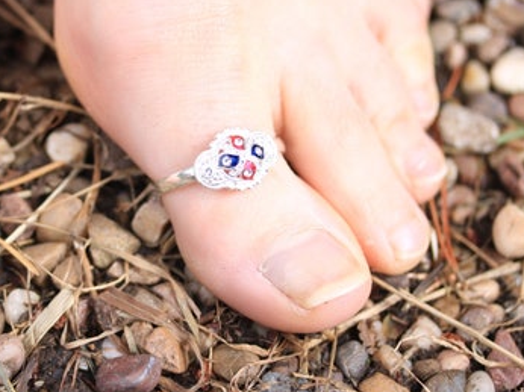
- How far into the scene is the white pebble at (518,232), counting from the camera? Roughly is fine. Write numbers in words.
- Two hundred sixty-nine millimetres.
- How far is the brown pebble at (127,376) from me, looking through this camera? Roughly is fine. Write numbers in words.
- Two hundred thirty-nine millimetres.
